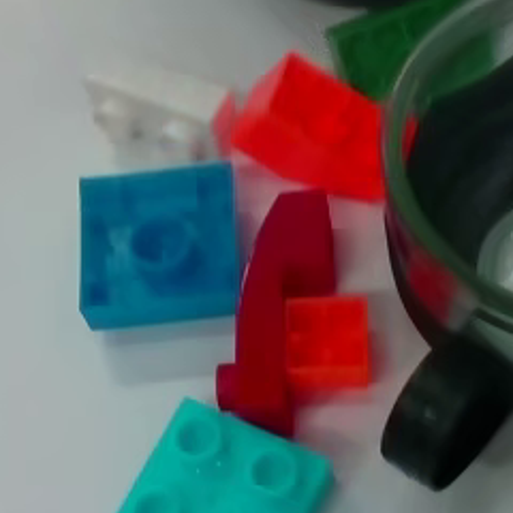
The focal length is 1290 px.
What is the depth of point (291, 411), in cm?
24.7
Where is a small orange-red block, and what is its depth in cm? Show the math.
Location: (328, 343)
Endpoints: (329, 298), (329, 387)
Size in the image = 387 - 298 = 89 px
True size: about 1.7 cm
Depth = focal length * true size / size in the image = 1290 * 1.7 / 89 = 24.6 cm
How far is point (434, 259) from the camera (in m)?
0.21
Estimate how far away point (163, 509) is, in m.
0.23
